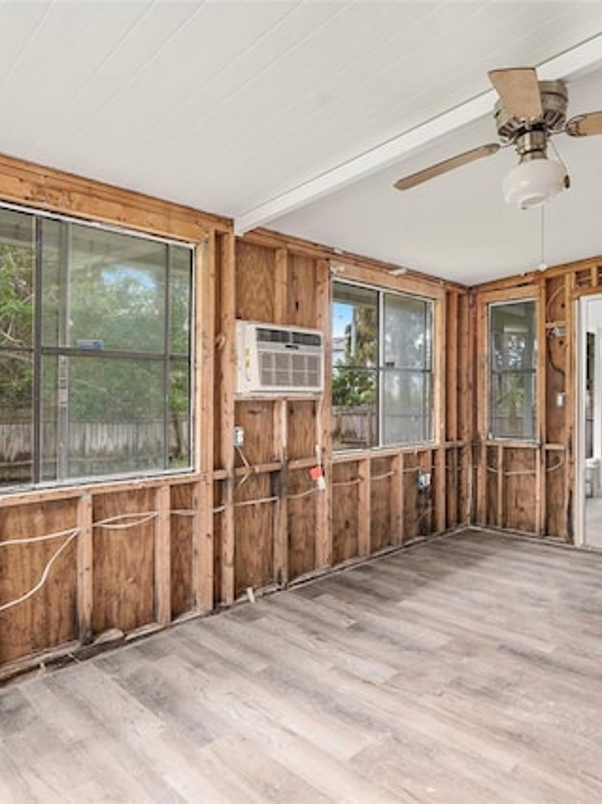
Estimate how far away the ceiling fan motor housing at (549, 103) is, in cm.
205.5
